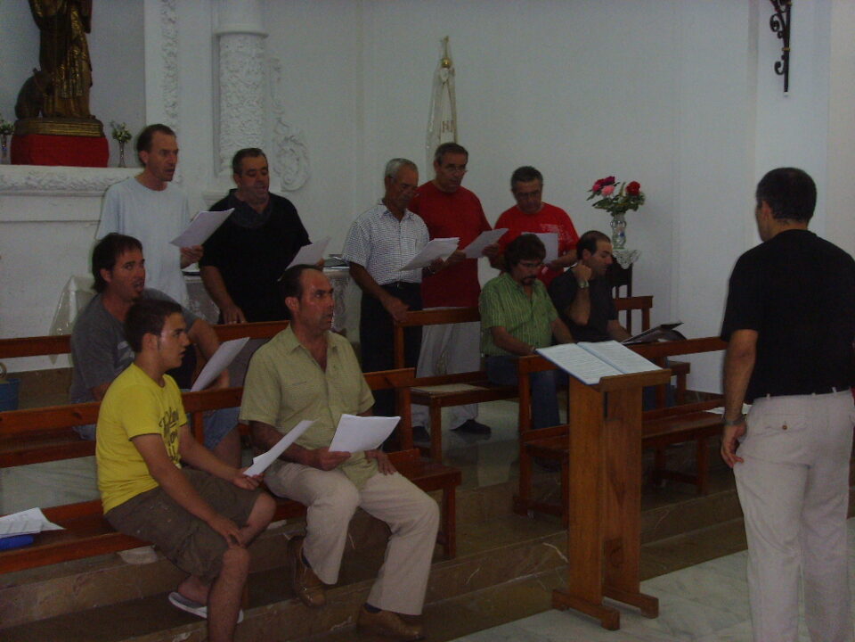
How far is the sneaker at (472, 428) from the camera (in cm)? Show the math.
Edge pixels: (453, 429), (491, 433)
True span across the line of sight ~ 23.7 cm
Span in the image = sqrt((491 - 453)**2 + (433 - 429)**2) = 38 px
Focal length ~ 1110 px
Distance = focal length * true span / span in the image = 1110 * 23.7 / 38 = 692.3 cm
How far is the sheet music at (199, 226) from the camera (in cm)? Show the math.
Edge pixels: (172, 244), (234, 209)
True span across the line of sight ~ 35.0 cm
Span in the image = sqrt((234 - 172)**2 + (244 - 209)**2) = 71 px
Distance = focal length * true span / span in the image = 1110 * 35.0 / 71 = 547.2 cm
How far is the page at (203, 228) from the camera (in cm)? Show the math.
Edge pixels: (172, 244), (233, 209)
True span across the line of sight ~ 34.8 cm
Span in the image = sqrt((233 - 172)**2 + (244 - 209)**2) = 70 px
Distance = focal length * true span / span in the image = 1110 * 34.8 / 70 = 551.8 cm
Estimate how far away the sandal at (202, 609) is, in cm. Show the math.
Edge pixels: (168, 599), (243, 619)
True span across the line of sight ~ 28.7 cm
Span in the image = sqrt((243 - 168)**2 + (619 - 599)**2) = 78 px
Distance = focal length * true span / span in the image = 1110 * 28.7 / 78 = 408.4 cm
